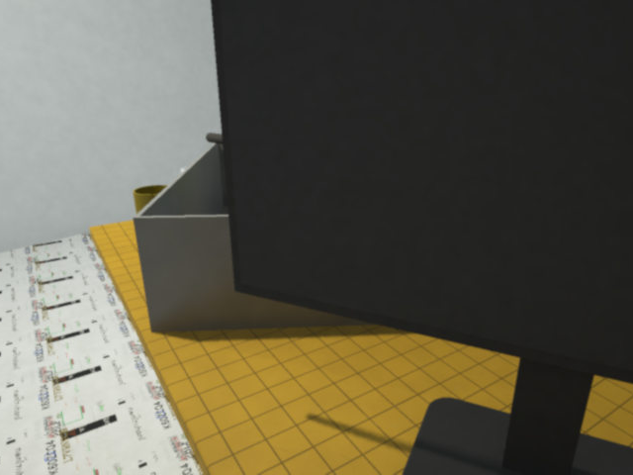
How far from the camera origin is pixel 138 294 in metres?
0.776

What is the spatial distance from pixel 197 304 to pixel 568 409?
0.470 meters

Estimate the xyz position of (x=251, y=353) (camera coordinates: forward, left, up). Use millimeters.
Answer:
(614, 85, -152)

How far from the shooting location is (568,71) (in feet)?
0.948

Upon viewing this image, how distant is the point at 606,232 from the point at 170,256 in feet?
1.663

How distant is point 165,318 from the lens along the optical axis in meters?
0.660

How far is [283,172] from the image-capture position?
0.411 metres

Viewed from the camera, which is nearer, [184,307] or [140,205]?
[184,307]

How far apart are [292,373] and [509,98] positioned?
0.405 metres

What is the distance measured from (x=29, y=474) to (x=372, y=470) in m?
1.352

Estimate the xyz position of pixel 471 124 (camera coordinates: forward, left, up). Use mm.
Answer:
(326, -111, 81)

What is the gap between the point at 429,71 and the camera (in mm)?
328

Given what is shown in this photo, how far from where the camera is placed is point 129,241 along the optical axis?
3.276 feet

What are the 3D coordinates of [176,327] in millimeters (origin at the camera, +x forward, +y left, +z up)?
(666, 197, -126)

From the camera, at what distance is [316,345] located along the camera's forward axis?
0.627m

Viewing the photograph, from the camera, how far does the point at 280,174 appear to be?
1.354 ft

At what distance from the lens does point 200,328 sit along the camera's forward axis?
0.667 meters

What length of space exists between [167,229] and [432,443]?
1.338ft

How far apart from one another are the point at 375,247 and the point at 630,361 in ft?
0.685
